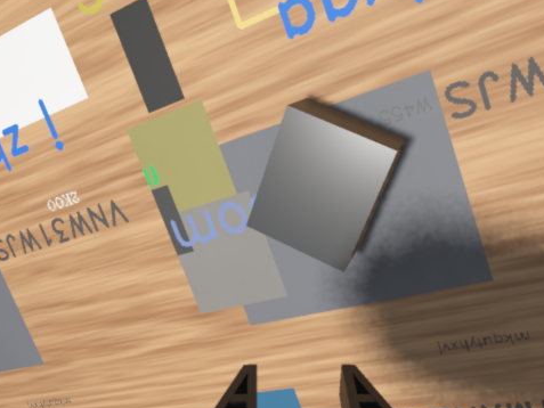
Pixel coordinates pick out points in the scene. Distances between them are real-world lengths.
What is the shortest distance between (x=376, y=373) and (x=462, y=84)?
128 mm

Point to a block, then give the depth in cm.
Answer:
(323,181), 20.7 cm

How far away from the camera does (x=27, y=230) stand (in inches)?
11.75

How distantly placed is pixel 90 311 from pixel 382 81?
192mm

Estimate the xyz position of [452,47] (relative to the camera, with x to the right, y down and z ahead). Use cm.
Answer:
(6.4, -5.5, 20.3)

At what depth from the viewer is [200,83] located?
0.788 ft

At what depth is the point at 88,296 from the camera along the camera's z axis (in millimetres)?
297

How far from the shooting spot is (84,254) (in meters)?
0.289

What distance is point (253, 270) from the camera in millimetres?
257

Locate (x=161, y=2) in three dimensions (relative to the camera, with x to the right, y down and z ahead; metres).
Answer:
(-0.046, -0.083, 0.236)

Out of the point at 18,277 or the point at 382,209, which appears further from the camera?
the point at 18,277

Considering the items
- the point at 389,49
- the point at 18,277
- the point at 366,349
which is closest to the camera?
the point at 389,49

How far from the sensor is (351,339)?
249mm

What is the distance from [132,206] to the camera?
0.270 meters

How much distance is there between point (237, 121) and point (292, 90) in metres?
0.028

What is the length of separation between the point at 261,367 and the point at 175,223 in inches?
3.17

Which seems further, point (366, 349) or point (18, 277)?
point (18, 277)

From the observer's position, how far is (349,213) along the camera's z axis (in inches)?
8.16
